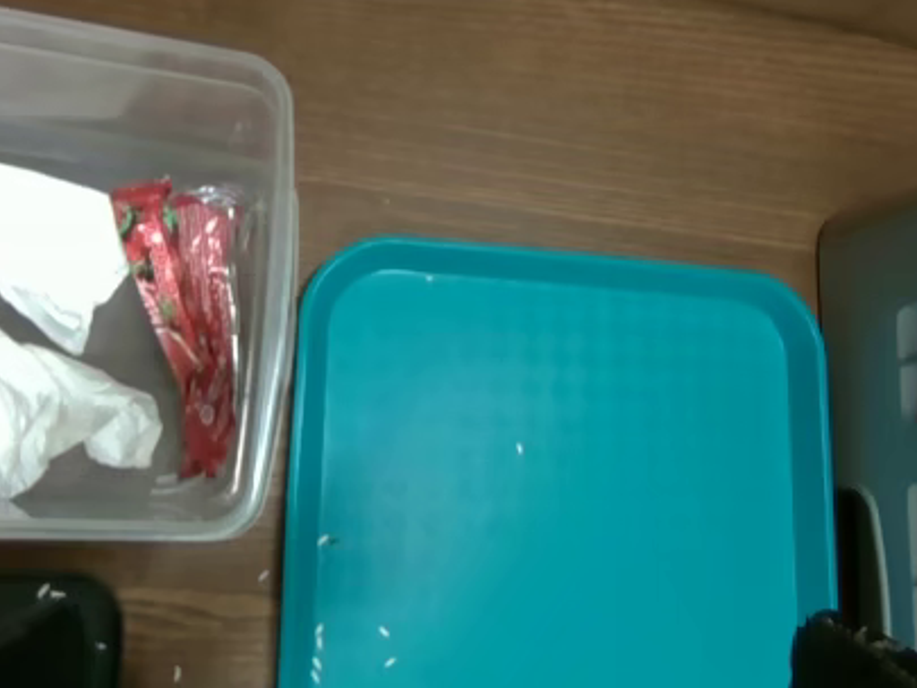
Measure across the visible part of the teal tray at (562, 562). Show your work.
Physical size: about 29.9 cm
Edges: (288, 509), (831, 534)
Size in pixels = sqrt((831 - 288)^2 + (534 - 509)^2) = 544 px
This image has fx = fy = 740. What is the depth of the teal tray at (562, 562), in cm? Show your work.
Distance = focal length * physical size / size in pixels = 740 * 29.9 / 544 = 40.7 cm
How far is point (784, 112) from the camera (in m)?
0.468
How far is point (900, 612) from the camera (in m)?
0.382
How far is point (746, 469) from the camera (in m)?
0.419
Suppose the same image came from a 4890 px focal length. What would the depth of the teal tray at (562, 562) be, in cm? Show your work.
Distance = focal length * physical size / size in pixels = 4890 * 29.9 / 544 = 268.8 cm
